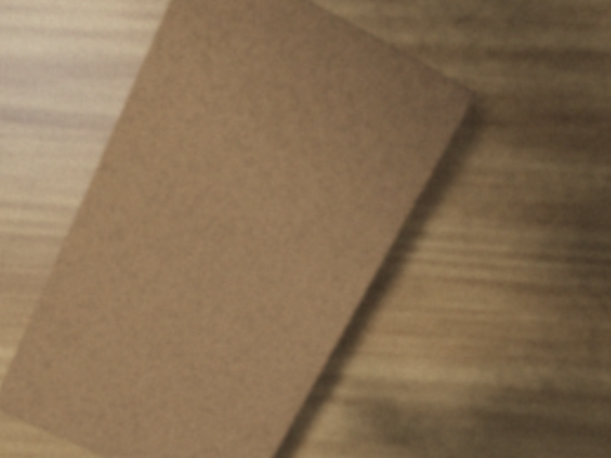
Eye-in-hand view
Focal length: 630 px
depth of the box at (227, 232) 20.7cm.
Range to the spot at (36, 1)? 23.1cm.
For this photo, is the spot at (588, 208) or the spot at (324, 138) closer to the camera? The spot at (324, 138).
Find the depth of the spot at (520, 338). 26.1cm.
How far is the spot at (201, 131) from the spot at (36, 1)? 8.7cm.
